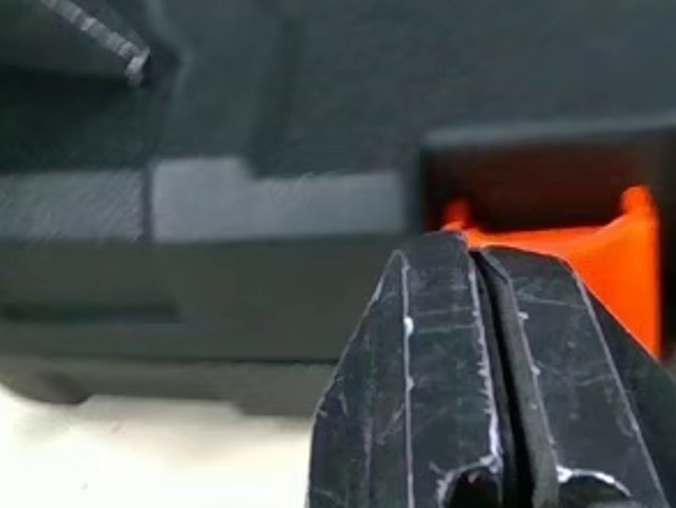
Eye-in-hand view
Query: Looking at this photo, what's the depth of pixel (164, 266)?
[A] 14.5 inches
[B] 3.2 inches
[C] 5.3 inches
[D] 8.7 inches
Result: C
Query: does the camera sit more than 3 inches from pixel (178, 386)
[A] Yes
[B] No
Result: A
Query: From the camera, how far is pixel (596, 409)?
[A] 2.5 inches
[B] 0.8 inches
[C] 1.4 inches
Result: A
